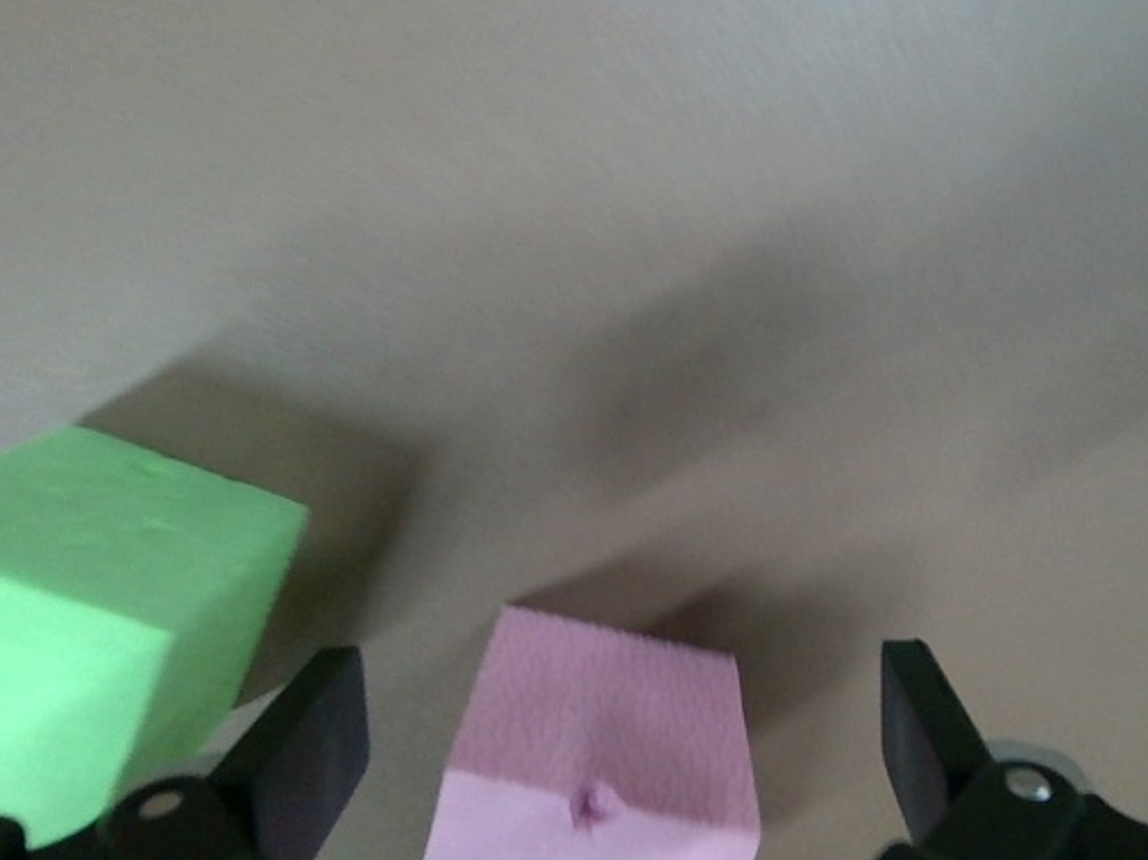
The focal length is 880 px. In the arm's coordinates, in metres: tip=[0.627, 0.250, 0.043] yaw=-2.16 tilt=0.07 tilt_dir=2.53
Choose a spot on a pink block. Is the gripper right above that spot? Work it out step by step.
Pink block: pixel (600, 752)
Where the gripper would land: (637, 545)
Offset right in the image: about -0.006 m
Offset up in the image: about -0.026 m
Image right, in the arm's axes = (cos(yaw), sin(yaw)) = (cos(-2.16), sin(-2.16)) = (-0.556, -0.831)
Image up, in the arm's axes = (-sin(yaw), cos(yaw)) = (0.831, -0.556)
Move = offset right * image right + offset up * image up = -0.006 * (-0.556, -0.831) + (-0.026) * (0.831, -0.556) = (-0.018, 0.019) m
Goal = tip + move = (0.627, 0.250) + (-0.018, 0.019) = (0.609, 0.269) m
Length of the move = sqrt((-0.018)^2 + 0.019^2) = 0.026 m
Lined up (within 0.02 m)? 0.026 >= 0.02, so no
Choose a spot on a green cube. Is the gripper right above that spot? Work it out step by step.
Green cube: pixel (116, 570)
Where the gripper would land: (637, 545)
Offset right in the image: about -0.097 m
Offset up in the image: about 0.016 m, after correcting for the viewing angle (in raw pixels, the point is below the landing spot)
Image right, in the arm's axes = (cos(yaw), sin(yaw)) = (cos(-2.16), sin(-2.16)) = (-0.556, -0.831)
Image up, in the arm's axes = (-sin(yaw), cos(yaw)) = (0.831, -0.556)
Move = offset right * image right + offset up * image up = -0.097 * (-0.556, -0.831) + 0.016 * (0.831, -0.556) = (0.067, 0.072) m
Goal = tip + move = (0.627, 0.250) + (0.067, 0.072) = (0.694, 0.322) m
Length of the move = sqrt(0.067^2 + 0.072^2) = 0.098 m
Lined up (within 0.02 m)? 0.098 >= 0.02, so no
